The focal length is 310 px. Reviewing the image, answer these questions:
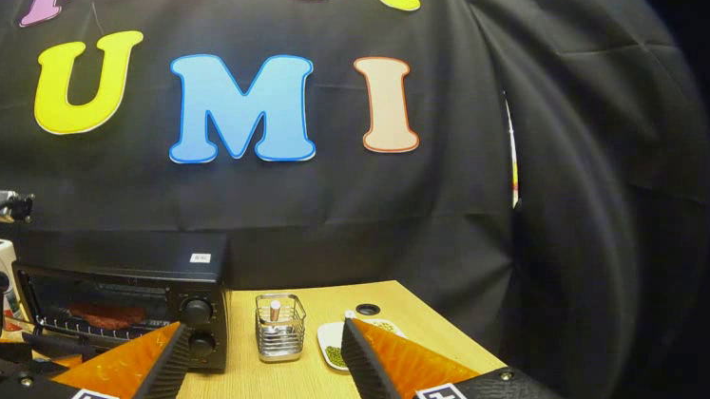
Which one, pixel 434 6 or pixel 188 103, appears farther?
pixel 434 6

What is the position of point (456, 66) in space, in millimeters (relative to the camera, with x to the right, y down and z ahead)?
(342, -444, 821)

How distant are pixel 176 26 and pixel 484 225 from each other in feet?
3.358

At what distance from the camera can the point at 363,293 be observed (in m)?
0.695

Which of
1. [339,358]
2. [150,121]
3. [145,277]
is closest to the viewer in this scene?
[145,277]

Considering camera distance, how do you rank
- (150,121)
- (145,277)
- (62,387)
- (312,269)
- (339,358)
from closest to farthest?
1. (62,387)
2. (145,277)
3. (339,358)
4. (150,121)
5. (312,269)

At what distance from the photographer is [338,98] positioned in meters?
0.708

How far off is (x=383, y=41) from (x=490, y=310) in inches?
36.96

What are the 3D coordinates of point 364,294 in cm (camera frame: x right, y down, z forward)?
(3.2, 24.8, 69.0)

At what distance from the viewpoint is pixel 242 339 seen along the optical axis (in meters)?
0.444

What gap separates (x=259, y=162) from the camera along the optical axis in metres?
0.651

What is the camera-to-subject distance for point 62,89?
440 millimetres

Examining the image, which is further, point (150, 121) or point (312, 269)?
point (312, 269)

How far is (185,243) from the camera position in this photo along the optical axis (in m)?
0.452

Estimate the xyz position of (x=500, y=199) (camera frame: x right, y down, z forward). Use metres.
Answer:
(0.446, -0.002, 0.850)

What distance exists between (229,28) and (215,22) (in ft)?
0.142

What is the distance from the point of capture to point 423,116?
0.795 m

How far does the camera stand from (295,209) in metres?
0.687

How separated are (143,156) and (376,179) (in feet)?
1.828

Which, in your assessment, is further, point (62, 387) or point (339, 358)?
point (339, 358)

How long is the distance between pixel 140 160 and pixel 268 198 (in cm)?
31.4

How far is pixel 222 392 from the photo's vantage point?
30.1 centimetres

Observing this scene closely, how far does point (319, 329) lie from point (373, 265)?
29.8 centimetres
